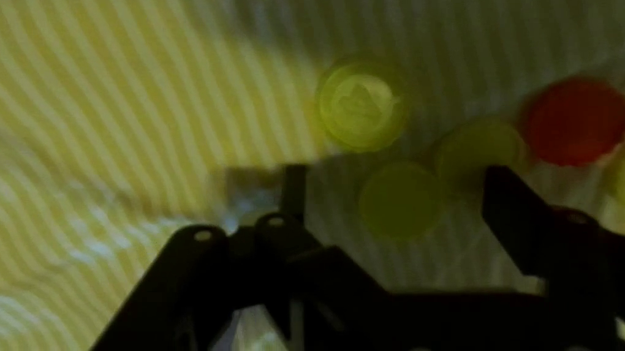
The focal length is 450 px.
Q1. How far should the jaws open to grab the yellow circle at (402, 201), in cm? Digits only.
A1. 3.0

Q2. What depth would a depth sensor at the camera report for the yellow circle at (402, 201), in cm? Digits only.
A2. 16.3

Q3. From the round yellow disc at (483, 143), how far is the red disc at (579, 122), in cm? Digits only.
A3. 3.1

